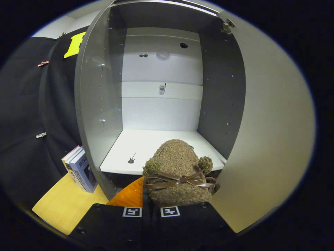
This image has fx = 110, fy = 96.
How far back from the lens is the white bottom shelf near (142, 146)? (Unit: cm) 33.2 centimeters
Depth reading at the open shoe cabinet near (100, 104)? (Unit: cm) 23.5 centimeters
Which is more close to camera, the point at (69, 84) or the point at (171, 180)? the point at (171, 180)
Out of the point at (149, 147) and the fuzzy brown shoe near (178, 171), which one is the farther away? the point at (149, 147)
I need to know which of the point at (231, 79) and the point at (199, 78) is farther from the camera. the point at (199, 78)
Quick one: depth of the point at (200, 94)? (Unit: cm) 46.5 centimeters
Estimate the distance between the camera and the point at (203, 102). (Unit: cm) 45.8 centimeters
